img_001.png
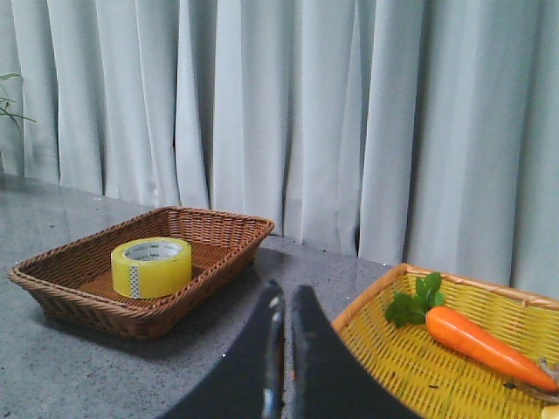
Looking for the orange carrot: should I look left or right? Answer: right
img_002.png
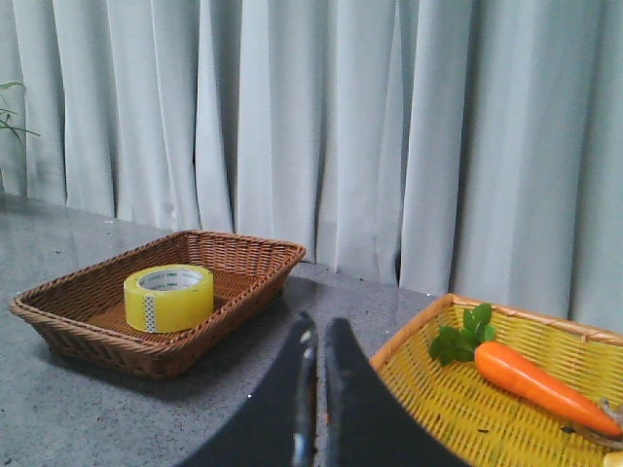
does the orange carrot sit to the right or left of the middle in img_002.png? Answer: right
